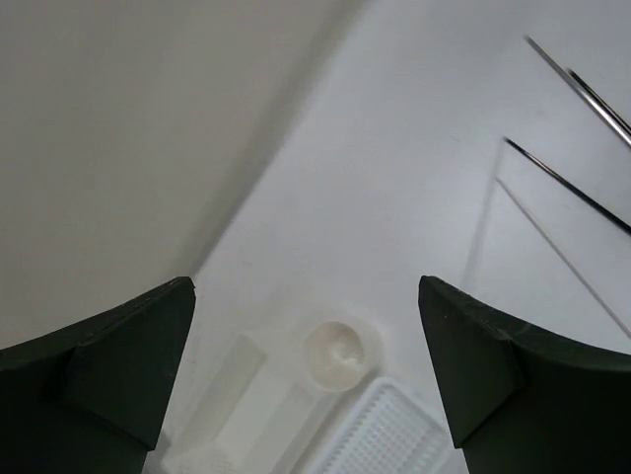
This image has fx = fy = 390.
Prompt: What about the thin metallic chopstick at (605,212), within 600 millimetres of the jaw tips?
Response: Yes.

